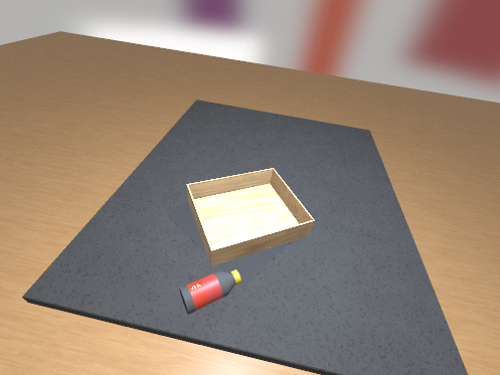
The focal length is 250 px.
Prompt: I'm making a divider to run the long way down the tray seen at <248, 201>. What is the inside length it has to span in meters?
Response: 0.272

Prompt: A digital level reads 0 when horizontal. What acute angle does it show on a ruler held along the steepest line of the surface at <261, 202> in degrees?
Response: 0

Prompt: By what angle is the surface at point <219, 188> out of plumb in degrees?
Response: 1

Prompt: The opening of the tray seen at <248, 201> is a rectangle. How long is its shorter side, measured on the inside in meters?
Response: 0.227

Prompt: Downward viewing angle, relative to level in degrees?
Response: 41

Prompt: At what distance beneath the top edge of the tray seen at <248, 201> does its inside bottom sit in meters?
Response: 0.062

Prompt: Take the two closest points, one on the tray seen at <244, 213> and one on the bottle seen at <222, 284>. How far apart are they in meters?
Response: 0.035

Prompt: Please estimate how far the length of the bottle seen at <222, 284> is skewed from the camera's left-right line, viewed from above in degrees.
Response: 30

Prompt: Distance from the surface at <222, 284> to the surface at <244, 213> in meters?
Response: 0.252

